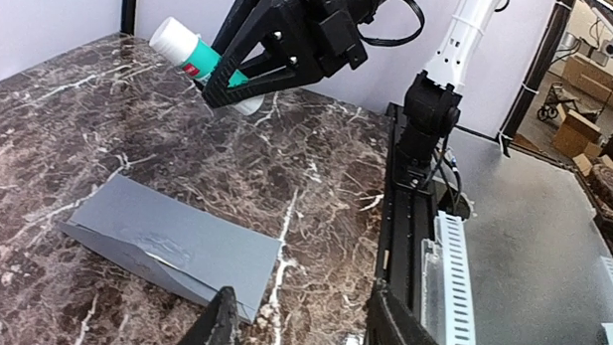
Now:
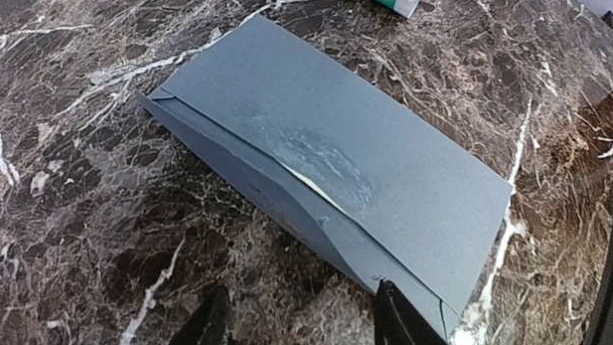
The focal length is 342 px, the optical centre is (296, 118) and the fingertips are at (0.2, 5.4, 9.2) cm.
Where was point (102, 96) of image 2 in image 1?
[35, 228]
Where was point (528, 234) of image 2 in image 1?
[298, 264]
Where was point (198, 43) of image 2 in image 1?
[85, 194]
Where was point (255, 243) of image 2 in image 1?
[134, 290]
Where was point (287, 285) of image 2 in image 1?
[154, 307]
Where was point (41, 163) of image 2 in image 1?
[5, 267]
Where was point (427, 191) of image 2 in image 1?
[222, 252]
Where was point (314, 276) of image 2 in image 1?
[167, 301]
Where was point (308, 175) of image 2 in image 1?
[155, 253]
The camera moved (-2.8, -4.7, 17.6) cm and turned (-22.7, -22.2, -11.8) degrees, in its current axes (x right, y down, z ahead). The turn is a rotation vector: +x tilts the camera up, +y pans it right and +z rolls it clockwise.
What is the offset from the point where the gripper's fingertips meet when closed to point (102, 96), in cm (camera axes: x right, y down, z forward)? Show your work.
Same point in image 1: (35, 228)
Lens distortion: too large to triangulate
Estimated depth ≈ 19.6 cm
Right of the camera ≈ -12.5 cm
Down from the camera ≈ -1.4 cm
From the fingertips = (right, down, depth) − fingertips = (-12.5, -1.4, 19.6) − (0.2, 5.4, 9.2) = (-12.7, -6.8, 10.4) cm
If I closed now, would that point be between the fingertips? no
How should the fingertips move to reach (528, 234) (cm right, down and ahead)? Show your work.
Same point in image 1: (298, 264)
Lens distortion: too large to triangulate
Estimated depth ≈ 17.5 cm
Right of the camera ≈ 14.8 cm
Down from the camera ≈ 7.4 cm
From the fingertips = (right, down, depth) − fingertips = (14.8, 7.4, 17.5) − (0.2, 5.4, 9.2) = (14.6, 2.0, 8.3) cm
If I closed now, would that point be between the fingertips? no
